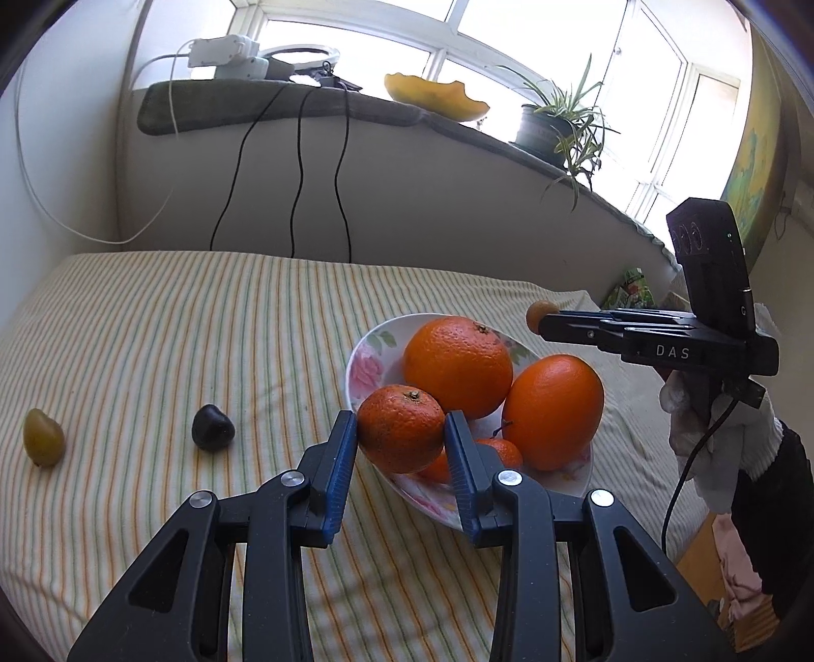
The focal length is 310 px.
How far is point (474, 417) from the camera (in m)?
0.186
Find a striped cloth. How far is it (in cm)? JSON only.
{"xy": [178, 331], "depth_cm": 19.5}
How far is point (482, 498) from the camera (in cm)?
7.2
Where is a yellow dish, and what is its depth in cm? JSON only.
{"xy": [438, 97], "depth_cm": 36.7}
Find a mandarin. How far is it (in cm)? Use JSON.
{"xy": [401, 429], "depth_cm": 11.2}
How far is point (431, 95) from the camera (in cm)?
36.9
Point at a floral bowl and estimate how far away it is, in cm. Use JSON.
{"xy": [368, 368], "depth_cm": 19.4}
